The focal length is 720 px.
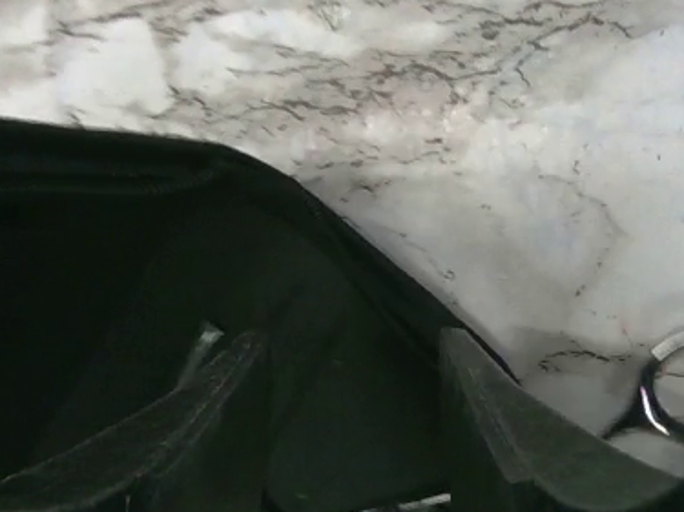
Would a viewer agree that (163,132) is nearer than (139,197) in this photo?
No

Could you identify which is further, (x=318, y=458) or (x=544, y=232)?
(x=318, y=458)

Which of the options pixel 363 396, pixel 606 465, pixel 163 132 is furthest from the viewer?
pixel 163 132

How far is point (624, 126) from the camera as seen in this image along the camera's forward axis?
0.151 m

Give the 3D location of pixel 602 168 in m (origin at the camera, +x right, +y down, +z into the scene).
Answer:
(0.057, -0.019, 0.154)

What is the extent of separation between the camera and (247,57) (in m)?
0.194

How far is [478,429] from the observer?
90 millimetres

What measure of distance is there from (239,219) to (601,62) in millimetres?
94

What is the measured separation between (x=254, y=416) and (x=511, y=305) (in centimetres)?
7.0

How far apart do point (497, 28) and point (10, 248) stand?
0.114 meters

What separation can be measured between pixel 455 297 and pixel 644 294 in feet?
0.142

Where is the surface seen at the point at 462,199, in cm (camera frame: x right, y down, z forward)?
(2.9, -1.3, 16.9)

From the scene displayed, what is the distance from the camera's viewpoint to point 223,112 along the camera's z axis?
0.651 feet

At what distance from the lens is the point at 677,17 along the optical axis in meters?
0.145

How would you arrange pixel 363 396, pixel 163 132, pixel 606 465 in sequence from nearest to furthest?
1. pixel 606 465
2. pixel 363 396
3. pixel 163 132

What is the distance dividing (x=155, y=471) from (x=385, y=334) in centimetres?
10.3

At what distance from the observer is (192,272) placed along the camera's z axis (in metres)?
0.187

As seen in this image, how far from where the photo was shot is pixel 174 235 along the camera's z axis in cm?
18.0

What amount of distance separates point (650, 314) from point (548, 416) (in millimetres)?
71

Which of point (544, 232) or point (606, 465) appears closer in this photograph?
point (606, 465)

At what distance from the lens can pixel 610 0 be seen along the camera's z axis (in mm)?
151

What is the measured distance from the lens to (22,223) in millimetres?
138

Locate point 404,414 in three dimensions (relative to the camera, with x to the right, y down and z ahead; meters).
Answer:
(0.015, 0.039, 0.177)
